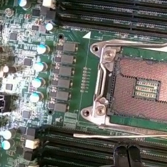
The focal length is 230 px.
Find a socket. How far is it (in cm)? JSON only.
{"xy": [142, 87], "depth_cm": 19.3}
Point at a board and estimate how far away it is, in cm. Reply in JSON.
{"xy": [12, 31], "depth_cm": 20.4}
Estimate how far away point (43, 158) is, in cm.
20.0
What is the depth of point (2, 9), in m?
0.204
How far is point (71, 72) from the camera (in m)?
0.196
